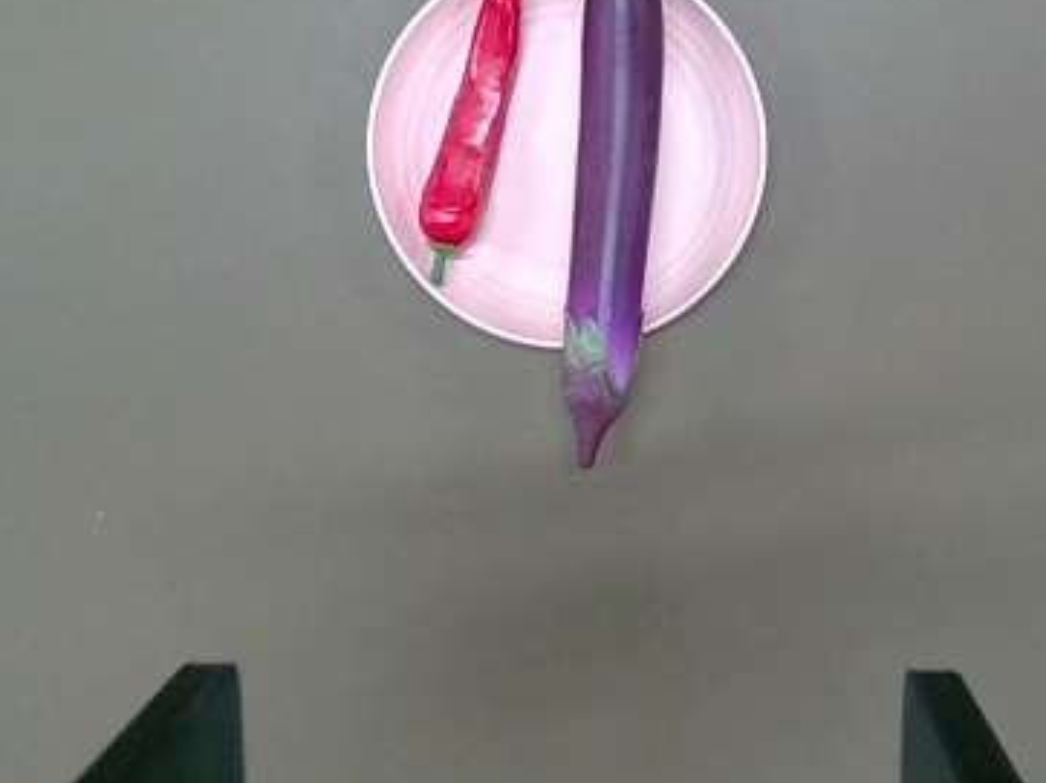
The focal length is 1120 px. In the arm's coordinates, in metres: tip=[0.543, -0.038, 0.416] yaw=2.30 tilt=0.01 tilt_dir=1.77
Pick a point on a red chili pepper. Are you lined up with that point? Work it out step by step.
Red chili pepper: pixel (455, 192)
Spot straight below the gripper: (617, 332)
Error right in the picture ≈ -0.078 m
Error up in the picture ≈ 0.066 m
Picture right, in the arm's axes = (cos(yaw), sin(yaw)) = (cos(2.30), sin(2.30)) = (-0.666, 0.746)
Picture up, in the arm's axes = (-sin(yaw), cos(yaw)) = (-0.746, -0.666)
Move = error right · picture right + error up · picture up = -0.078 · (-0.666, 0.746) + 0.066 · (-0.746, -0.666) = (0.003, -0.102) m
Target = tip + move = (0.543, -0.038) + (0.003, -0.102) = (0.546, -0.140) m
Length of the move = √(0.003² + (-0.102)²) = 0.102 m
Lined up (within 0.02 m)? 0.102 ≥ 0.02, so no
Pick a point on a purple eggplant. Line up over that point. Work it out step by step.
Purple eggplant: pixel (622, 24)
Spot straight below the gripper: (617, 332)
Error right in the picture ≈ 0.006 m
Error up in the picture ≈ 0.140 m
Picture right, in the arm's axes = (cos(yaw), sin(yaw)) = (cos(2.30), sin(2.30)) = (-0.666, 0.746)
Picture up, in the arm's axes = (-sin(yaw), cos(yaw)) = (-0.746, -0.666)
Move = error right · picture right + error up · picture up = 0.006 · (-0.666, 0.746) + 0.140 · (-0.746, -0.666) = (-0.108, -0.089) m
Target = tip + move = (0.543, -0.038) + (-0.108, -0.089) = (0.435, -0.127) m
Length of the move = √((-0.108)² + (-0.089)²) = 0.140 m
Lined up already (within 0.02 m)? 0.140 ≥ 0.02, so no
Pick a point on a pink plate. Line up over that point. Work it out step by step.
Pink plate: pixel (507, 278)
Spot straight below the gripper: (617, 332)
Error right in the picture ≈ -0.057 m
Error up in the picture ≈ 0.020 m
Picture right, in the arm's axes = (cos(yaw), sin(yaw)) = (cos(2.30), sin(2.30)) = (-0.666, 0.746)
Picture up, in the arm's axes = (-sin(yaw), cos(yaw)) = (-0.746, -0.666)
Move = error right · picture right + error up · picture up = -0.057 · (-0.666, 0.746) + 0.020 · (-0.746, -0.666) = (0.023, -0.056) m
Target = tip + move = (0.543, -0.038) + (0.023, -0.056) = (0.566, -0.094) m
Length of the move = √(0.023² + (-0.056)²) = 0.061 m
Lined up already (within 0.02 m)? 0.061 ≥ 0.02, so no
